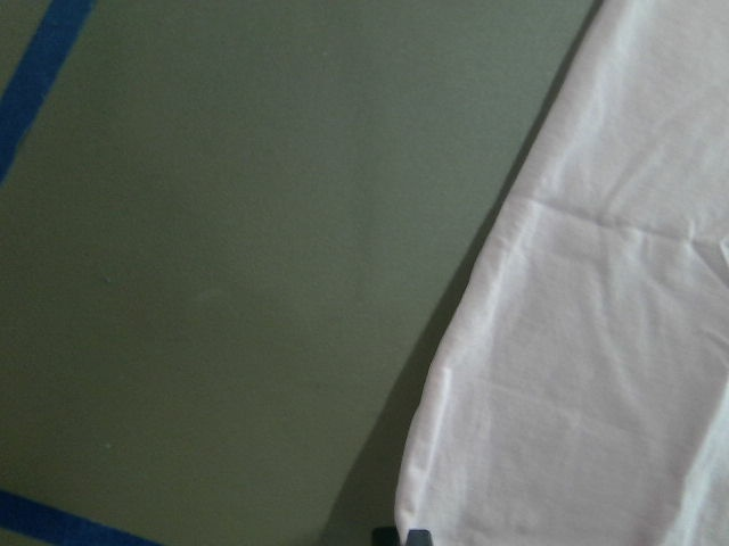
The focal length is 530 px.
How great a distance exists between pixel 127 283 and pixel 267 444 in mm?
69

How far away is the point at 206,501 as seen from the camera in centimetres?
17.2

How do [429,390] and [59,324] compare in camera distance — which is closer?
[59,324]

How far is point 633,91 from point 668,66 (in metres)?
0.017

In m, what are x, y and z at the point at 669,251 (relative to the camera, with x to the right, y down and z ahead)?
(0.115, -0.009, 0.200)

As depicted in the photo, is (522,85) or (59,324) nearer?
(59,324)

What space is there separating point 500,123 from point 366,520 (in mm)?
147

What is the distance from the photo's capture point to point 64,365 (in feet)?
0.540

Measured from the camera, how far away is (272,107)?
17.4cm

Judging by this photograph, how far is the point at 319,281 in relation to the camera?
17.9 cm

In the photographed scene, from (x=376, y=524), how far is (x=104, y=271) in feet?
0.404

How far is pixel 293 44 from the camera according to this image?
0.174m

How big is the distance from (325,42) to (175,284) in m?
0.094

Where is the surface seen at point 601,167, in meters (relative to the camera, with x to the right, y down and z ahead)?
(0.087, -0.040, 0.195)

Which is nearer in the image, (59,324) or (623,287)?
(59,324)

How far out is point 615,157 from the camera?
19.6 cm

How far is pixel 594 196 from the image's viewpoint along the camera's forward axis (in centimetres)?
19.4

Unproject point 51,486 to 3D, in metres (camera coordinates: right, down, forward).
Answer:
(-0.097, 0.066, 0.164)

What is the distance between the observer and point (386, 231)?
18.2 cm

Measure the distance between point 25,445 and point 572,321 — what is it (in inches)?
7.38

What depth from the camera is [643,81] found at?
0.651 ft
